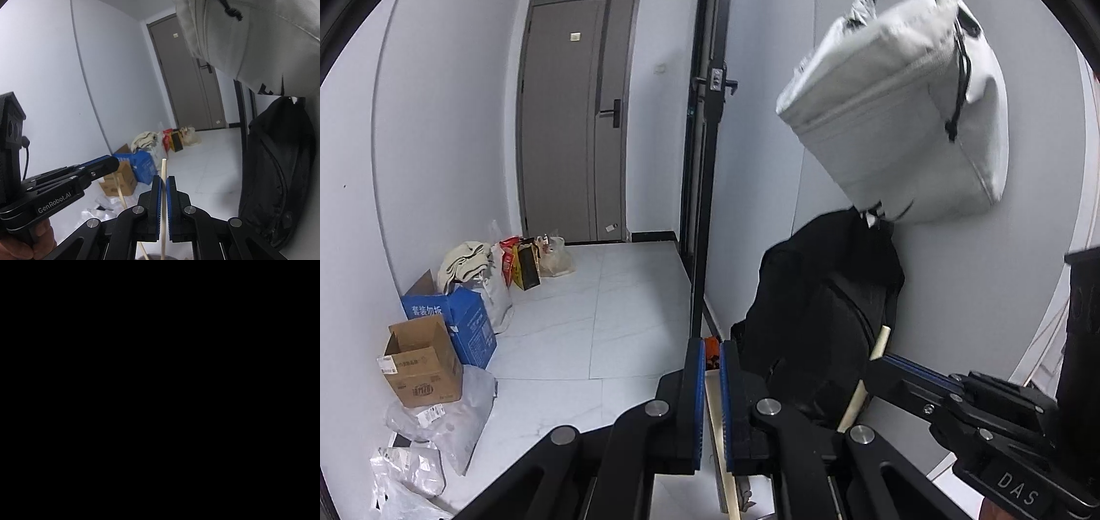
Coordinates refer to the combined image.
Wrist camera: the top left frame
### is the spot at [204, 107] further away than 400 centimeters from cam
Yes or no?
no

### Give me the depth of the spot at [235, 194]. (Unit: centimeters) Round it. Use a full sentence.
From where the picture was taken, the spot at [235, 194] is about 89 centimeters away.

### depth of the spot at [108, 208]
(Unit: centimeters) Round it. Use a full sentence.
The spot at [108, 208] is at a depth of 102 centimeters.

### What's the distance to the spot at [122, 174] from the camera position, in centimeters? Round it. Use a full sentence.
The spot at [122, 174] is at a depth of 102 centimeters.

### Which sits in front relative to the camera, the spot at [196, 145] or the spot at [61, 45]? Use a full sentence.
Of the two, the spot at [196, 145] and the spot at [61, 45], the one nearest the camera is the spot at [61, 45].

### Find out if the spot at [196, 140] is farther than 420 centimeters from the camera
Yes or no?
no

